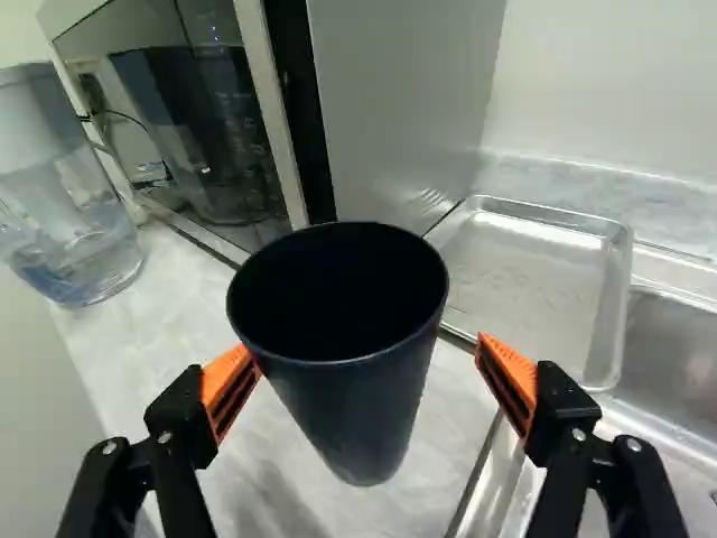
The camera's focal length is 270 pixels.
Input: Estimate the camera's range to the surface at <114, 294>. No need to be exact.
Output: around 15 inches
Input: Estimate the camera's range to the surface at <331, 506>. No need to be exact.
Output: around 7 inches
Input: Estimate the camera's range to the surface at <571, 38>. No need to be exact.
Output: around 14 inches
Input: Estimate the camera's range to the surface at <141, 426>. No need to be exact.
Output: around 9 inches
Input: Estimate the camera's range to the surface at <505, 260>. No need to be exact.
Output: around 15 inches
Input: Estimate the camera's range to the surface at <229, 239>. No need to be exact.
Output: around 13 inches
